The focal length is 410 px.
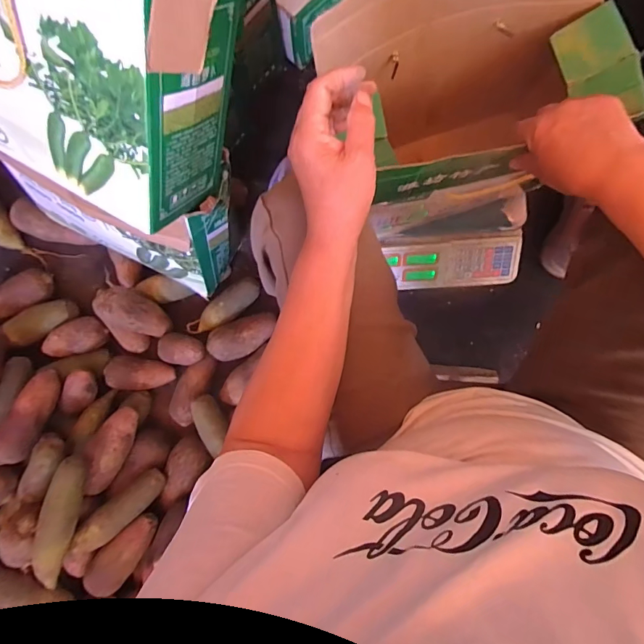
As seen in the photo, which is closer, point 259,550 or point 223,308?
point 259,550

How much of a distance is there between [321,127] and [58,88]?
273 millimetres

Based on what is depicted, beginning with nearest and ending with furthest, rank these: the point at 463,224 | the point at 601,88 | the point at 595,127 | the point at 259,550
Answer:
the point at 259,550 → the point at 595,127 → the point at 601,88 → the point at 463,224

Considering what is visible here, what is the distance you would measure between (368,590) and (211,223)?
0.495 metres

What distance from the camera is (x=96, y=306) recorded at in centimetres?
74.2

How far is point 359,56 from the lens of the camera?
1.582ft

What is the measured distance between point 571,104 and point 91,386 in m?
0.805

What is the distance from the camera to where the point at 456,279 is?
782 millimetres

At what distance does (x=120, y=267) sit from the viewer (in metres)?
0.793

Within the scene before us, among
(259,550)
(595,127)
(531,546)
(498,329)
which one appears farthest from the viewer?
(498,329)

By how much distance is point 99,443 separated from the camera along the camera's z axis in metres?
0.695

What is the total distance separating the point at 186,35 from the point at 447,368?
683 millimetres

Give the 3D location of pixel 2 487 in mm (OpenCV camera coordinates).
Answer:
(-518, 269, 668)

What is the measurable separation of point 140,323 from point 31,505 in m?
0.329

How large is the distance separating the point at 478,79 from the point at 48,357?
87.5cm

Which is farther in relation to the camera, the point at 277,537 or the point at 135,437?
the point at 135,437

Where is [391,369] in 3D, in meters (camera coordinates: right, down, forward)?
(0.072, 0.049, 0.428)

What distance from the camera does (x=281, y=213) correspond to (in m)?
0.375

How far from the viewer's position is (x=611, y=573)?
20.4 cm

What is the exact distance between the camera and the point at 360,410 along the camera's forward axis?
16.44 inches

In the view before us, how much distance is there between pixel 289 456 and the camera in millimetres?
362

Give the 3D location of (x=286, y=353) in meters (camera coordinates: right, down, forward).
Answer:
(-0.030, 0.026, 0.339)

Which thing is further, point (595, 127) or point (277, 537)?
point (595, 127)
